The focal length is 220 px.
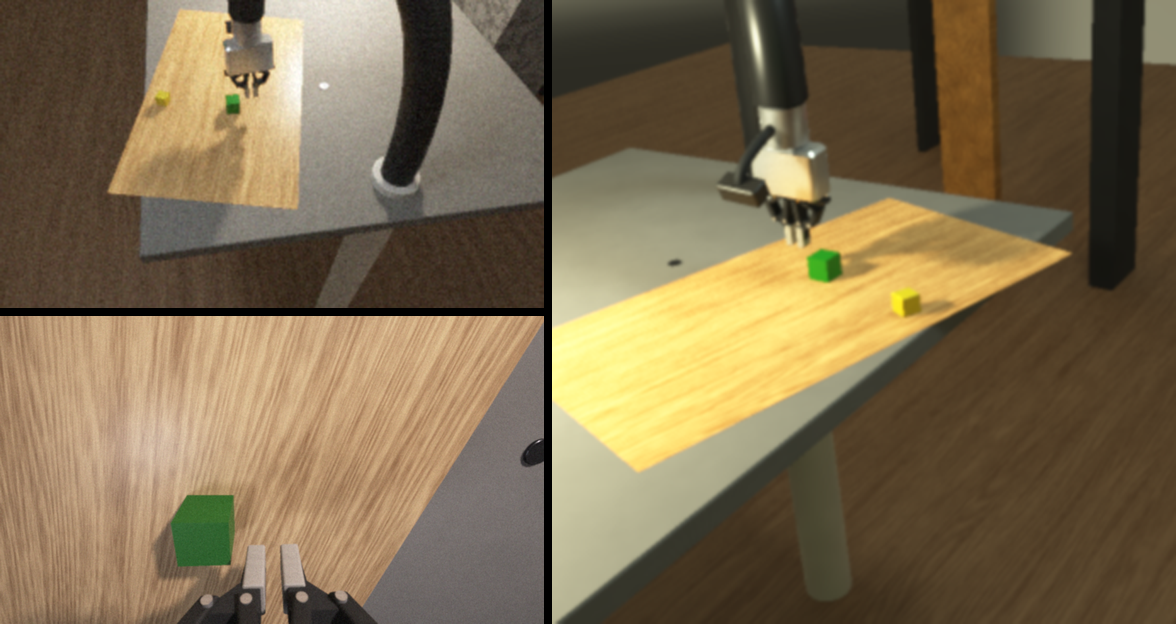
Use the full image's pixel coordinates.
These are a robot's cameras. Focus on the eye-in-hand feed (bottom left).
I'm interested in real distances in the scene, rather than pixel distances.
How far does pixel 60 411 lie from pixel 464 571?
31.1 centimetres

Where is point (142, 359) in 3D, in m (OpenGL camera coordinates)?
(-0.066, 0.056, -0.112)

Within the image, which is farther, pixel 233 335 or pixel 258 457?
pixel 258 457

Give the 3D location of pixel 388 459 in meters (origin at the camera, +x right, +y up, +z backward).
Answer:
(0.076, 0.007, -0.144)

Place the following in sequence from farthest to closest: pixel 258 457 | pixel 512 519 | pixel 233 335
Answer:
pixel 512 519 > pixel 258 457 > pixel 233 335

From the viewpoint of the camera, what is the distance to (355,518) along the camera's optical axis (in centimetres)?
16.0

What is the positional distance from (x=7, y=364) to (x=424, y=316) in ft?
0.69

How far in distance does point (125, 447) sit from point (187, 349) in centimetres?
6.6

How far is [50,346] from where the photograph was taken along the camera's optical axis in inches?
4.23

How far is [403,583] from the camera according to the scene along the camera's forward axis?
190mm

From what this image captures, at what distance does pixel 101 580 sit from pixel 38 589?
0.05 metres

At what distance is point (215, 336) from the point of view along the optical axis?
111 mm

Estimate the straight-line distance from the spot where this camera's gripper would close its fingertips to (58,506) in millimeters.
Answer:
139

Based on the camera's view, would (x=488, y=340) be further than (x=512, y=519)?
No

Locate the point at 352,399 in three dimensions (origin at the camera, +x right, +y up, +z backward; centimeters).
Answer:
(4.6, 4.0, -12.7)

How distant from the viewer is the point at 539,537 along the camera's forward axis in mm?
181

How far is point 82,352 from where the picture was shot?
10.9 centimetres

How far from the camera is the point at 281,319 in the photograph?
0.361 feet

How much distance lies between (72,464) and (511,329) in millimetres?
256

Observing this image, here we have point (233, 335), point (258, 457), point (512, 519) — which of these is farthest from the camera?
point (512, 519)

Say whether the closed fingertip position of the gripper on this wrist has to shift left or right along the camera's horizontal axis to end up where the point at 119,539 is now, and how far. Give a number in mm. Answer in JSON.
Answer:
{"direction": "left", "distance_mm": 106}

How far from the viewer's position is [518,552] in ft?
0.61

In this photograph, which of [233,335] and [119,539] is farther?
[119,539]

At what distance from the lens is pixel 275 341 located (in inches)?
4.47

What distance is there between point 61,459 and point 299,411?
0.464ft

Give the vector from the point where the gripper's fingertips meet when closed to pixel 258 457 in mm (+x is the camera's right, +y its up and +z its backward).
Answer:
(-9, 55, -17)
